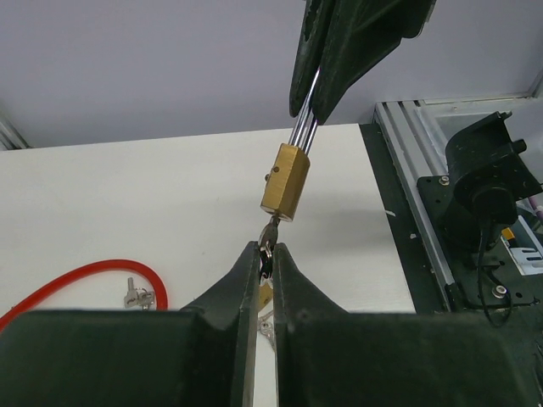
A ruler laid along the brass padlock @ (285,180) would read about 2.9 cm.
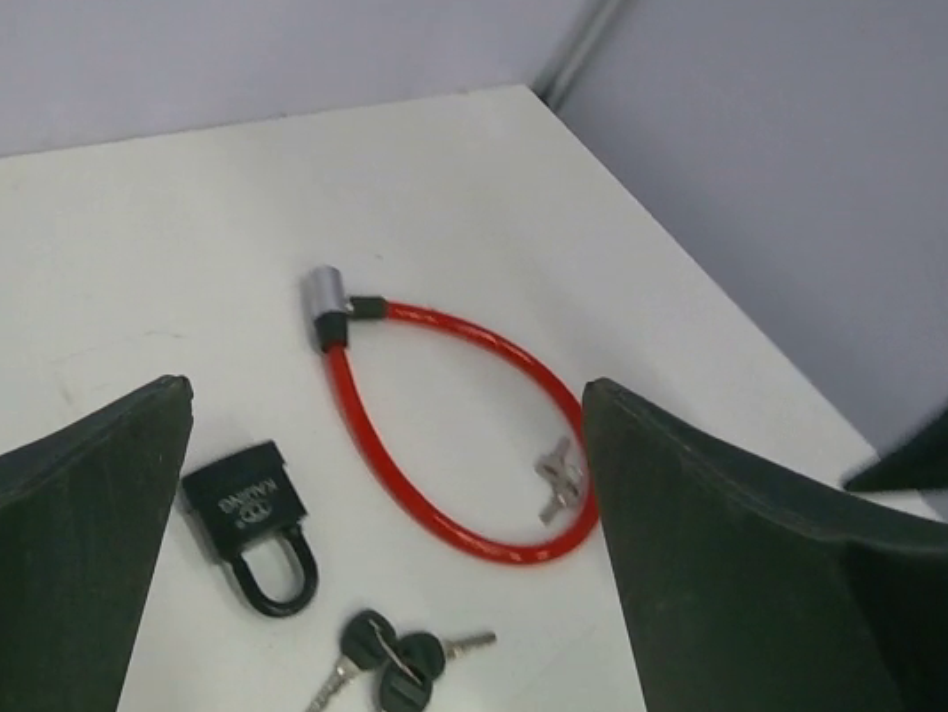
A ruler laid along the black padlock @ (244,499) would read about 8.7 cm.
